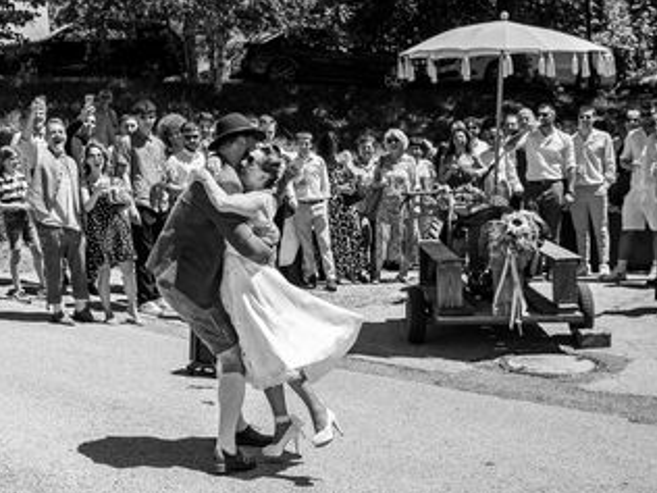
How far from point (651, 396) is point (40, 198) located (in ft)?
19.6

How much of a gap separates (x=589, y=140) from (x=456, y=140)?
5.44 ft

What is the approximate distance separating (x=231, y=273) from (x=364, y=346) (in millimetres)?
5167

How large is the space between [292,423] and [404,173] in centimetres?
939

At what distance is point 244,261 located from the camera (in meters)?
8.48

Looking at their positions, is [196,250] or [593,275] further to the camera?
[593,275]

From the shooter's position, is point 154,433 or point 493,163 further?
point 493,163

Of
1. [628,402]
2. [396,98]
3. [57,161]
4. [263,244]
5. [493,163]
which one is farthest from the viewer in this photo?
[396,98]

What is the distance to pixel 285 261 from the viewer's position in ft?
53.8

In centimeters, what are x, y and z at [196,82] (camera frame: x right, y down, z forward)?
(-296, -368, 3275)

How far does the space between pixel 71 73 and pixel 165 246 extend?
27.9 meters

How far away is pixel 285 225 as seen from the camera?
1664cm

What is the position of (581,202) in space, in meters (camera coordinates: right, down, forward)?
(3.05, -0.53, 17.41)

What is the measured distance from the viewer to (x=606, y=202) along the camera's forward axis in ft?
57.5

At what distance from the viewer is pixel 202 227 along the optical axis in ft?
28.0

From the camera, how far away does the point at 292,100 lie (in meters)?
32.3

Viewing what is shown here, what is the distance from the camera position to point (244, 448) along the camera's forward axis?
887cm

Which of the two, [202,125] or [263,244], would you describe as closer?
[263,244]

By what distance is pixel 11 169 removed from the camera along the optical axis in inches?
630

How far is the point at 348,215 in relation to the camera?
1746 cm

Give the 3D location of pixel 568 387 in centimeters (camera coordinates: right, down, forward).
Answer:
(194, 114, 1162)

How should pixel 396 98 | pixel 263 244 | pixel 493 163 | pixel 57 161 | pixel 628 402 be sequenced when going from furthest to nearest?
pixel 396 98, pixel 493 163, pixel 57 161, pixel 628 402, pixel 263 244

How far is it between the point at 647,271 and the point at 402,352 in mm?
5557
